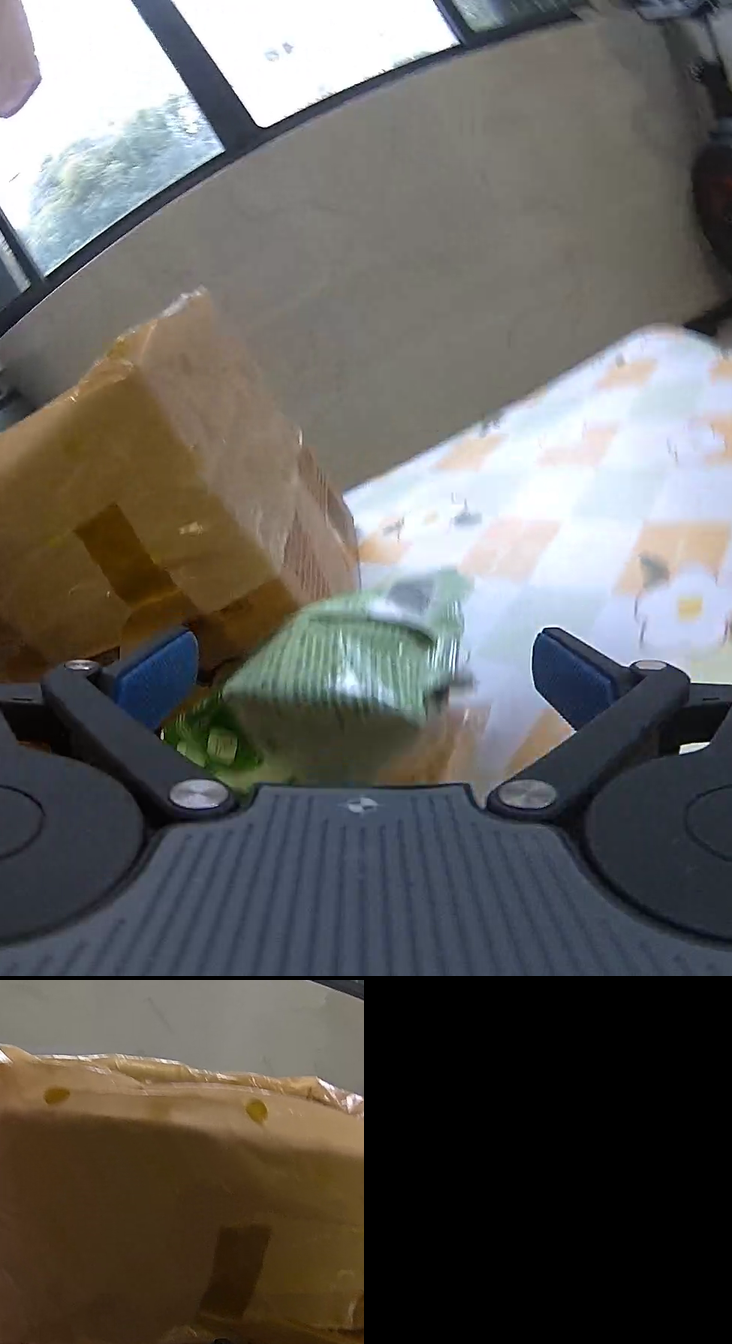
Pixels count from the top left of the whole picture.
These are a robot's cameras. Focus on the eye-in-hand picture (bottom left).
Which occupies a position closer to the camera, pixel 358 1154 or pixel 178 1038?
pixel 358 1154

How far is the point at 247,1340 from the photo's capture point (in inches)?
10.00

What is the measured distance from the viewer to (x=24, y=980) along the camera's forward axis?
127.1 cm

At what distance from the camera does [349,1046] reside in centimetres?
176.3

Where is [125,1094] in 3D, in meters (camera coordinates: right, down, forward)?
(-0.023, -0.029, 0.194)

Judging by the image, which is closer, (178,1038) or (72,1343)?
(72,1343)

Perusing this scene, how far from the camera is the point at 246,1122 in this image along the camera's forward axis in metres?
0.21

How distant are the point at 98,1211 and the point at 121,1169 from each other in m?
0.02

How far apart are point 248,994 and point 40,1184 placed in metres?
1.52

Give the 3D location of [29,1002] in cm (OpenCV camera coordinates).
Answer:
(-43.9, -50.1, 129.9)

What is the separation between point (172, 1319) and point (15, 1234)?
0.10 metres

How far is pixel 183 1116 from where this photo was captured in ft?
0.65

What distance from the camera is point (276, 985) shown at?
5.174 ft

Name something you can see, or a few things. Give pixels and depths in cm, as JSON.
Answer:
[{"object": "yellowish plastic bag", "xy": [214, 1215], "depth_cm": 21.7}]

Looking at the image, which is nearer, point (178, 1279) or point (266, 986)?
point (178, 1279)

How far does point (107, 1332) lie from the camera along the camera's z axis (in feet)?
0.74

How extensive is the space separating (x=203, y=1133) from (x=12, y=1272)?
0.11 metres

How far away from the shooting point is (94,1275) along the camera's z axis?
0.21 m
